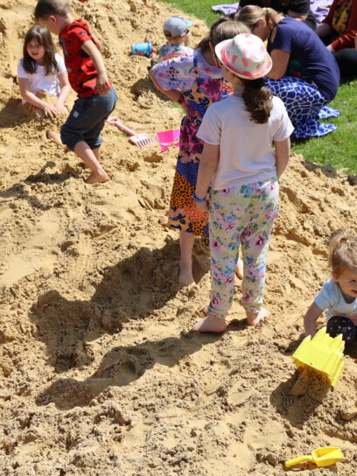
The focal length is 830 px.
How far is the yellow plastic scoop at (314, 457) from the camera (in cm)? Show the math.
Edges: (283, 463), (344, 454)
True size ~ 30.9 cm
Apparent size = sqrt((344 - 283)**2 + (463 - 454)**2) = 62 px
Depth = focal length * true size / apparent size = 830 * 30.9 / 62 = 413.7 cm
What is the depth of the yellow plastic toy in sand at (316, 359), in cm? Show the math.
Edges: (297, 347), (341, 373)
True size ~ 27.5 cm
Apparent size = sqrt((341 - 297)**2 + (373 - 347)**2) = 51 px
Depth = focal length * true size / apparent size = 830 * 27.5 / 51 = 447.5 cm
